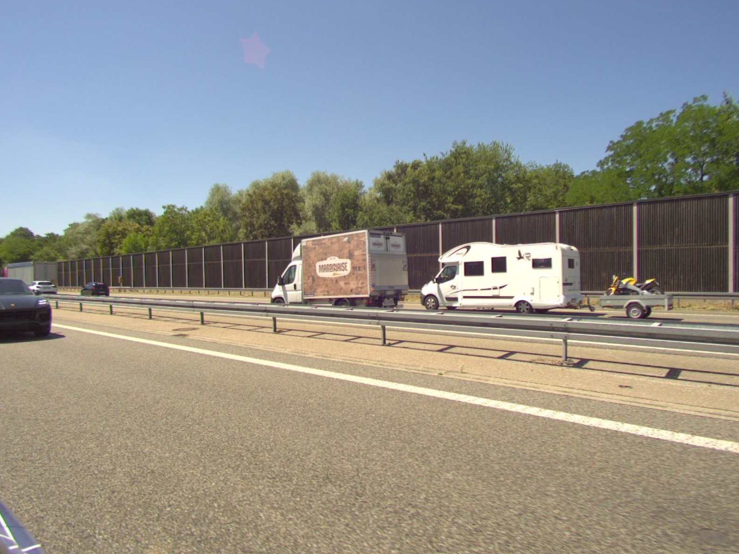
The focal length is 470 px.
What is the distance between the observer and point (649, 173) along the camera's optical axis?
2983 cm

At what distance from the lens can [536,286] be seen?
17991mm

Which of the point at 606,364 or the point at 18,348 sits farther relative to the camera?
the point at 18,348

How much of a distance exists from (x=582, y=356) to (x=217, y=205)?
7141 centimetres

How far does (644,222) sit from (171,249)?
179ft

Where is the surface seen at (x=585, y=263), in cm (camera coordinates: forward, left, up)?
(1689, -776, 49)

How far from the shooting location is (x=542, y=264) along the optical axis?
1785 cm

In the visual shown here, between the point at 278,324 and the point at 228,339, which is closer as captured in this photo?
the point at 228,339

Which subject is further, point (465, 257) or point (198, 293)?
point (198, 293)

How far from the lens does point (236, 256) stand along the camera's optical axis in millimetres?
49005

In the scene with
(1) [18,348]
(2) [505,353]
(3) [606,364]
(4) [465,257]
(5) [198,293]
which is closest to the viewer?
(3) [606,364]

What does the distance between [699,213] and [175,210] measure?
5689 cm

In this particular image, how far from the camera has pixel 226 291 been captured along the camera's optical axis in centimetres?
5055

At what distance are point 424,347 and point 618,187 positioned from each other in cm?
2816

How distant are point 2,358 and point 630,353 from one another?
1233cm

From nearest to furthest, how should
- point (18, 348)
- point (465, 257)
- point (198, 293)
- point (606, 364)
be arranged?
point (606, 364)
point (18, 348)
point (465, 257)
point (198, 293)

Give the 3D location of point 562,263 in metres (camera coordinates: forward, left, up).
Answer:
(17.43, -7.15, 0.49)

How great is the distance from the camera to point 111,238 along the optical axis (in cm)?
7545

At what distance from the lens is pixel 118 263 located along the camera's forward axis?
6956 cm

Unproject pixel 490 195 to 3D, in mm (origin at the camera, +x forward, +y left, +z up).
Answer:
(47110, -12125, 7919)

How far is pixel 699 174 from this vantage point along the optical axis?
2795 centimetres

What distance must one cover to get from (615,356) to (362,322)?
4.99 metres

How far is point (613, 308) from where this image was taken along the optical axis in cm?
1630
